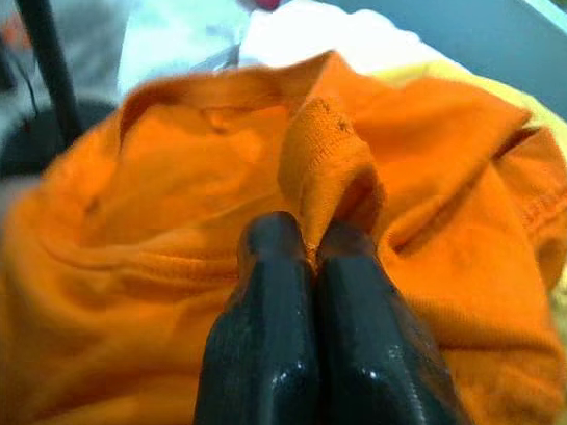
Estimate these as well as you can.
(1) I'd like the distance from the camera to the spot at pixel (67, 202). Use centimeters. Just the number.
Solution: 15.5
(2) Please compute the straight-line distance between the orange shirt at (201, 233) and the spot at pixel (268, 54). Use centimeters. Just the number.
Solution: 15.8
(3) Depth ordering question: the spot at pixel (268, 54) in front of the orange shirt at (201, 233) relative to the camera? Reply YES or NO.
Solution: NO
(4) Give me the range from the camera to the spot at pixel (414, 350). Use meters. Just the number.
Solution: 0.061
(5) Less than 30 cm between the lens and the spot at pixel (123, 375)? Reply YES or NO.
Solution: YES
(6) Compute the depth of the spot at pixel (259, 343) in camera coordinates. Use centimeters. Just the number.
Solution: 6.0
